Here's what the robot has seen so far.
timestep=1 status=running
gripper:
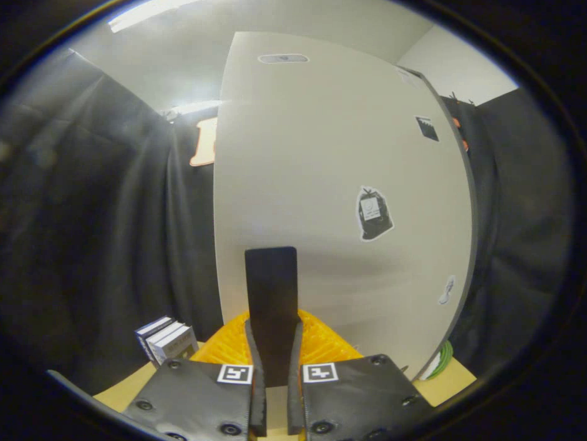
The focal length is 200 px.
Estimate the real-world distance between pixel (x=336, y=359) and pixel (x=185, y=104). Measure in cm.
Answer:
approx. 151.7 centimeters
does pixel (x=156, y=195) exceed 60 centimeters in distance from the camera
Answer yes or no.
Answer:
yes
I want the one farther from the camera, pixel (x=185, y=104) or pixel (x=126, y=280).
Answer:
pixel (x=185, y=104)
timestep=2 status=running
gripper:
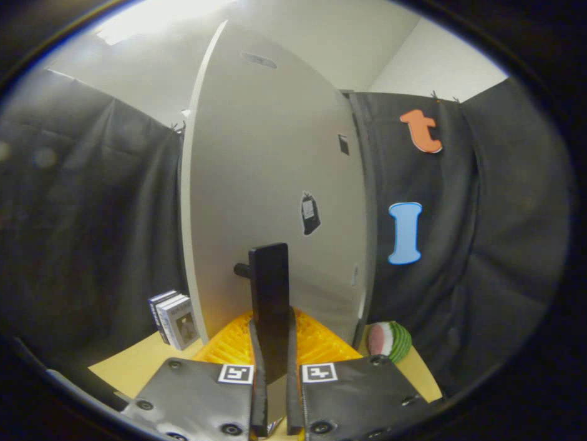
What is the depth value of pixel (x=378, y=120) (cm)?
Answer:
approx. 74.3 centimeters
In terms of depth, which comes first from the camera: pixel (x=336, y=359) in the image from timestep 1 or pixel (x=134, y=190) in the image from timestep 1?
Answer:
pixel (x=336, y=359) in the image from timestep 1
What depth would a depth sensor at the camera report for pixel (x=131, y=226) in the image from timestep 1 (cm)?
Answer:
approx. 64.0 centimeters
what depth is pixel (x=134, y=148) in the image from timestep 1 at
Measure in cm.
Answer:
approx. 66.1 centimeters
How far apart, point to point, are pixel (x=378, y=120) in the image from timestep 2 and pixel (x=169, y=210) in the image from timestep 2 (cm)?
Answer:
approx. 110.2 centimeters
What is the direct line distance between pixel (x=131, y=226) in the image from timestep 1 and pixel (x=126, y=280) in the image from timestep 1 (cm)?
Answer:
approx. 25.2 centimeters
